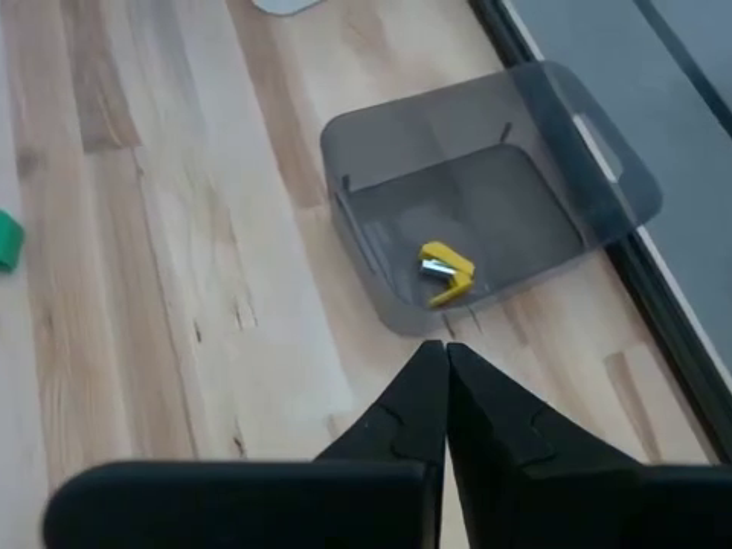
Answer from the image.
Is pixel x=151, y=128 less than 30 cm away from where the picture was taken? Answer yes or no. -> no
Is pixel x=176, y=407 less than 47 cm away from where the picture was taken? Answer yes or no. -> yes
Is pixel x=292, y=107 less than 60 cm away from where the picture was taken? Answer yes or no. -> yes
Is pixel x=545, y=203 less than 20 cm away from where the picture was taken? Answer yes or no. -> no
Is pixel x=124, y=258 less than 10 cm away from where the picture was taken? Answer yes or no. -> no
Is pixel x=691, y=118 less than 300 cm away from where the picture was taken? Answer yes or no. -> yes
